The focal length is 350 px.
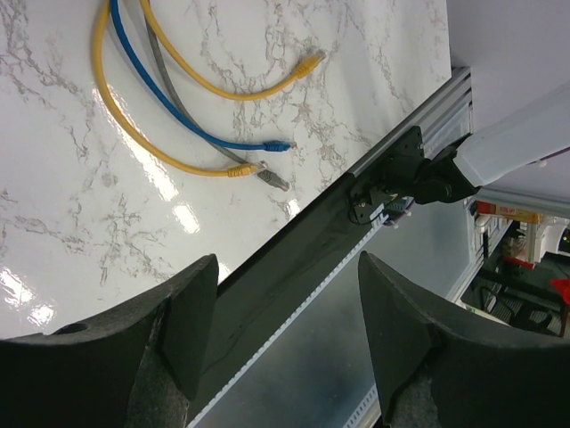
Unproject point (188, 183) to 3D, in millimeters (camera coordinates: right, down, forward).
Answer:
(-103, -33, 351)

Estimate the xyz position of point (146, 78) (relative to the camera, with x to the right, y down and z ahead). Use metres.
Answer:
(-0.122, -0.116, 0.294)

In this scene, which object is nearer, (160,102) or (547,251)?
(160,102)

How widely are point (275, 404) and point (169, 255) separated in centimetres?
31.5

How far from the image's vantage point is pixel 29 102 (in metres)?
0.252

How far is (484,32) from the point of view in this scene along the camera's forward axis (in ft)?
2.063

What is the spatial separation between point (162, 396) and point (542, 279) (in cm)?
373.6

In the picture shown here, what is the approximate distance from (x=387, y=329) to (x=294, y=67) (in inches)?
14.28

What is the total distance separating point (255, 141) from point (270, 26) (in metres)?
0.121

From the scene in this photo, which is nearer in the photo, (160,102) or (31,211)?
(31,211)

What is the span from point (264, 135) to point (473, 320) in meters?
0.348

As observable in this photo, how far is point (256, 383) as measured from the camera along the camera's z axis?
1.597 ft

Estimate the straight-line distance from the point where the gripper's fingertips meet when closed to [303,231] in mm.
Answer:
327

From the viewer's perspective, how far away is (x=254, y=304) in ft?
1.461

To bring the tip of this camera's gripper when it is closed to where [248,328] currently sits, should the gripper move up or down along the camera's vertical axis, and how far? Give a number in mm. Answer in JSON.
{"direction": "down", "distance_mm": 127}

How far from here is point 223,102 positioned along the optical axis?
0.355 m

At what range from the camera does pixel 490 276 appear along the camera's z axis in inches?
131.74

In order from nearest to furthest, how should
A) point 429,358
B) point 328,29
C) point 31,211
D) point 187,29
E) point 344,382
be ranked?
point 429,358 < point 31,211 < point 187,29 < point 328,29 < point 344,382

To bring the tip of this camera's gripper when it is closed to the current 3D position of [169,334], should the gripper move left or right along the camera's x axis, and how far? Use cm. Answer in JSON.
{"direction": "left", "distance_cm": 3.0}

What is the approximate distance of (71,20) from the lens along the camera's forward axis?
257 mm

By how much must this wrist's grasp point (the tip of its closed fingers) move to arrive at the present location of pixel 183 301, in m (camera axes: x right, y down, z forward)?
(-0.029, 0.006, -0.049)

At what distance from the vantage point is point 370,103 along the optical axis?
510 millimetres

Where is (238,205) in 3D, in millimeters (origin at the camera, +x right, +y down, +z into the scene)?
(-59, -11, 398)

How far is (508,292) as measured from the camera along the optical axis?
331.9 cm

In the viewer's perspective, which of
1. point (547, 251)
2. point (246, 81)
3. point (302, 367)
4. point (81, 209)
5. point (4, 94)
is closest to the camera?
point (4, 94)

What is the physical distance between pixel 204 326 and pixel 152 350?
0.046 meters

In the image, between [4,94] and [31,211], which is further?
[31,211]
